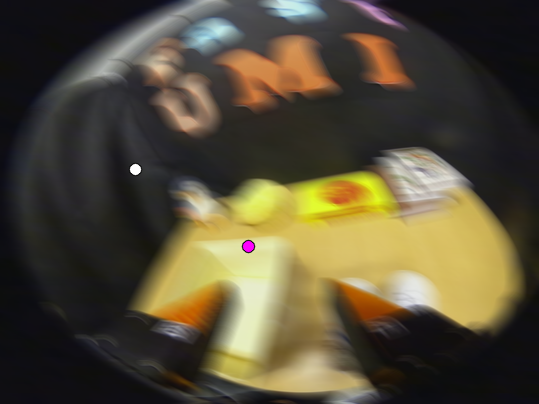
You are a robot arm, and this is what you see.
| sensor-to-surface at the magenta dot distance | 31.5cm |
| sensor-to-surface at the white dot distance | 89.7cm |
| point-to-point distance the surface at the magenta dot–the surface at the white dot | 102.3cm |
